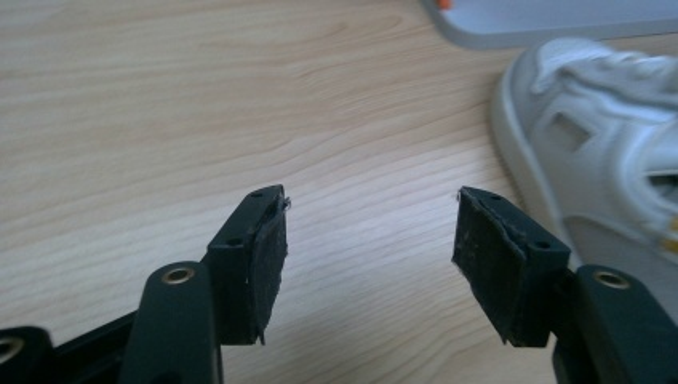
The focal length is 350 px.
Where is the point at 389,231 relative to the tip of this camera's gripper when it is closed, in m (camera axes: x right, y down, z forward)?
(0.013, 0.010, 0.045)

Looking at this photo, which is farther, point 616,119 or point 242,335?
point 616,119

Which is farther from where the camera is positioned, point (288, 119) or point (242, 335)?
point (288, 119)

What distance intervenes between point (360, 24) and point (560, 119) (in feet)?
0.51

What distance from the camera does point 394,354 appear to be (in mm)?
130

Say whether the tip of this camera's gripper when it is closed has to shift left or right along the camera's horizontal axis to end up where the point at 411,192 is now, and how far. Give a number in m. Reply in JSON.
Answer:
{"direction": "right", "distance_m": 0.026}

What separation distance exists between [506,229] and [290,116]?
5.55 inches

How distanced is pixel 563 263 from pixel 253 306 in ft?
0.21

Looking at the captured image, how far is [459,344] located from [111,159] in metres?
0.18

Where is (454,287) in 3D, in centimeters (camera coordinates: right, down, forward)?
(4.9, 4.0, 14.6)

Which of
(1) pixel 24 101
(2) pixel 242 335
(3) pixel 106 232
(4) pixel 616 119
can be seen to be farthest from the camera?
(1) pixel 24 101

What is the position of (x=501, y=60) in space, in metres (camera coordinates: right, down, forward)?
(0.110, -0.090, 0.234)

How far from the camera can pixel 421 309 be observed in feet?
0.46

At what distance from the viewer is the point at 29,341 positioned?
0.172 ft

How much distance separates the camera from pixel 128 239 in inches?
5.82

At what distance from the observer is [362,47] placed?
0.23 meters

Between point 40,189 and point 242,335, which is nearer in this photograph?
point 242,335

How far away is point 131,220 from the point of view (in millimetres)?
153

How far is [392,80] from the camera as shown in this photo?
8.45 inches

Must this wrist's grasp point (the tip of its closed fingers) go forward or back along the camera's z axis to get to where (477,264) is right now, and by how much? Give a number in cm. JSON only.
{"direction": "back", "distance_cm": 2.4}

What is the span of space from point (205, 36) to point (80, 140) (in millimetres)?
102

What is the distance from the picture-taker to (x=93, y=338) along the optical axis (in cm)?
6.0

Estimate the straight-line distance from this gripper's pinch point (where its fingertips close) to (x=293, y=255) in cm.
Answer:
5.0

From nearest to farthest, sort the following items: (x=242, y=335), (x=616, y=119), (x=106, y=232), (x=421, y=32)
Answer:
(x=242, y=335)
(x=616, y=119)
(x=106, y=232)
(x=421, y=32)

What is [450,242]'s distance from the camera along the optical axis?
0.516ft

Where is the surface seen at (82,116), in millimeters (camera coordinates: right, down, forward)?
(-137, -41, 183)

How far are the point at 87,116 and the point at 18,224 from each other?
0.07 m
